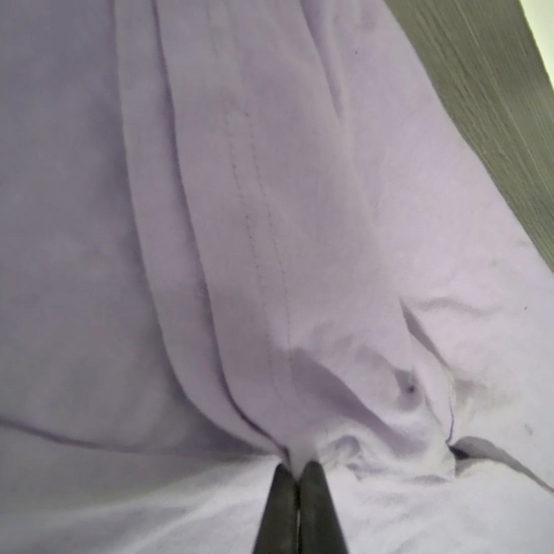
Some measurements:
Question: For a straight-on approach to the lavender t-shirt at 7,210, what lateral and vertical repositioning does the gripper need first, in centimeters?
Answer: 6.6 cm left; 6.8 cm up

Question: What is the projected distance from the fingertips to the lavender t-shirt at 7,210 along the approach direction, in centimeters?
Answer: 1.9 cm

